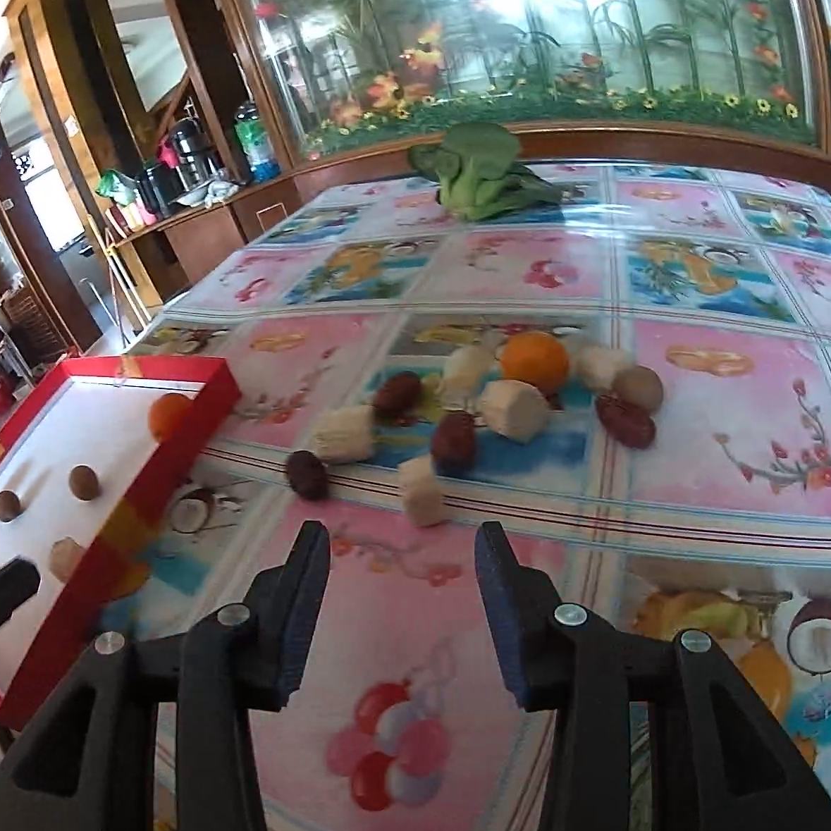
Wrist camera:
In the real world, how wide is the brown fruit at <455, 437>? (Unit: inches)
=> 0.8 inches.
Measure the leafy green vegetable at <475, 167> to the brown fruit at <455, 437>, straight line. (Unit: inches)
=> 12.5 inches.
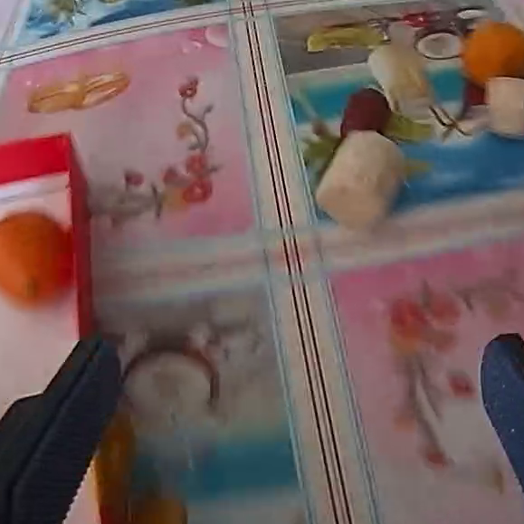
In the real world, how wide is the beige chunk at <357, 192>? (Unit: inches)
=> 1.0 inches.
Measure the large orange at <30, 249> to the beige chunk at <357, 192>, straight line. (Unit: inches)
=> 4.4 inches.
